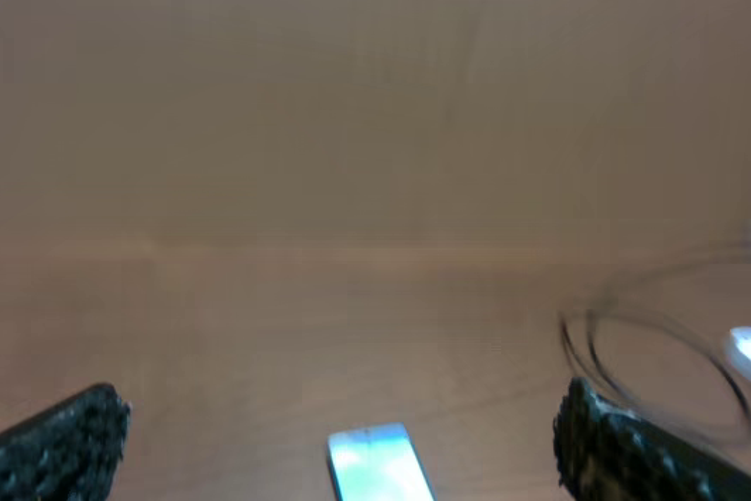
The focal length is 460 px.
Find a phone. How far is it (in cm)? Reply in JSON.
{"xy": [373, 463], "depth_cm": 38.2}
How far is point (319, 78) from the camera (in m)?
0.535
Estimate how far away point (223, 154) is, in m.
0.561
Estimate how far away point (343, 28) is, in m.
0.509
